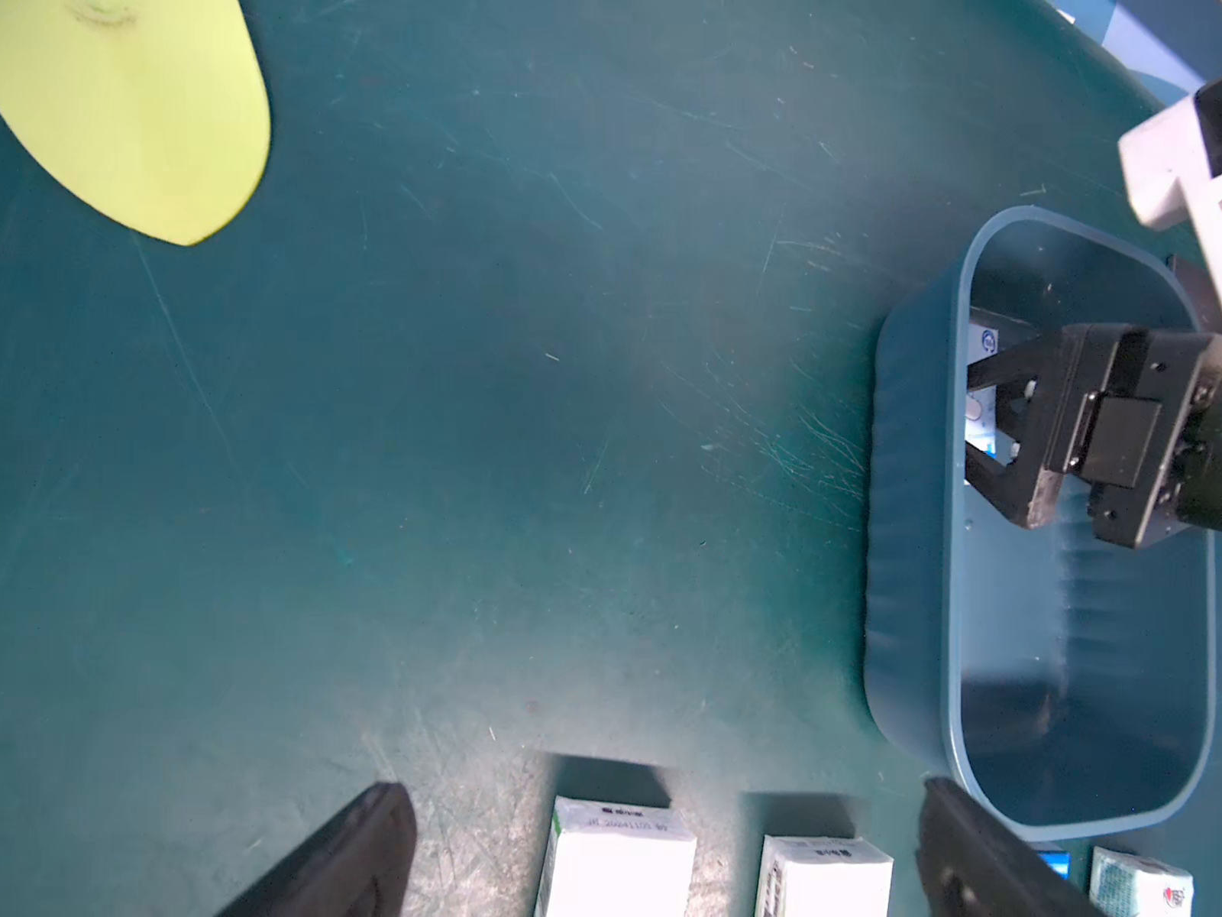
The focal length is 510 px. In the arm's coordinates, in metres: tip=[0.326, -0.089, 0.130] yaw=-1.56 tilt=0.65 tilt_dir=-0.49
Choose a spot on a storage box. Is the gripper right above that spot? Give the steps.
Storage box: at (622, 851)
Where the gripper would land: (569, 646)
Gap right in the picture ~ 0.015 m
Gap up in the picture ~ -0.062 m
Picture right, in the arm's axes = (cos(yaw), sin(yaw)) = (cos(-1.56), sin(-1.56)) = (0.011, -1.000)
Picture up, in the arm's axes = (-sin(yaw), cos(yaw)) = (1.000, 0.011)
Move = gap right * picture right + gap up * picture up = 0.015 * (0.011, -1.000) + (-0.062) * (1.000, 0.011) = (-0.062, -0.016) m
New position = tip + move = (0.326, -0.089) + (-0.062, -0.016) = (0.264, -0.105) m
Length of the move = sqrt((-0.062)**2 + (-0.016)**2) = 0.064 m
Lined up (within 0.02 m)? 0.064 >= 0.02, so no
